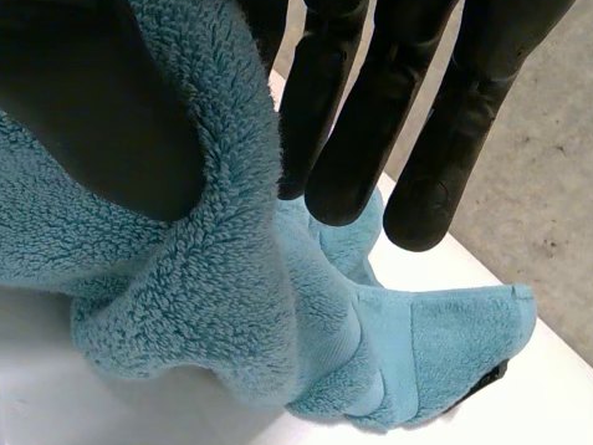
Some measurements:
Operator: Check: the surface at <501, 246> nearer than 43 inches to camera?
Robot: Yes
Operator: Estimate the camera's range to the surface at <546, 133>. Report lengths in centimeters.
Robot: It's roughly 62.5 centimeters from the lens.
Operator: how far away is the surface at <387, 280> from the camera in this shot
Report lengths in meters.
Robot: Maybe 0.501 meters.
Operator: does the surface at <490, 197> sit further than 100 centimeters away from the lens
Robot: No
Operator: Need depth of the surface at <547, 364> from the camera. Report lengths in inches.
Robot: I'd say 21.6 inches.
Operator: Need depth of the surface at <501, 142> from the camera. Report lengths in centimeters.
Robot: Its depth is about 65.5 centimeters.
